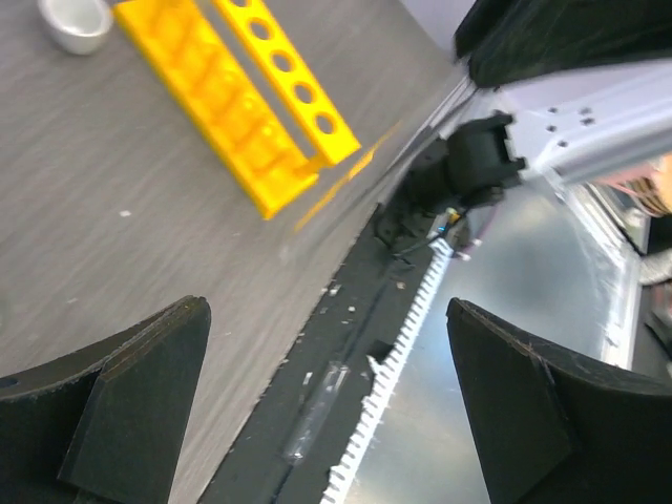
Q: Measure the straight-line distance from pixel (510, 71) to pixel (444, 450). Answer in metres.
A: ~0.450 m
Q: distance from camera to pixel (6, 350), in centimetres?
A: ~28.4 cm
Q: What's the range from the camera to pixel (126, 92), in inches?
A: ~14.4 in
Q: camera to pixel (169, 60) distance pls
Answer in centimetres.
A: ~38.0 cm
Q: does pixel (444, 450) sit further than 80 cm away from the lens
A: no
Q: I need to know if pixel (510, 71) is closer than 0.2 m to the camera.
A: yes
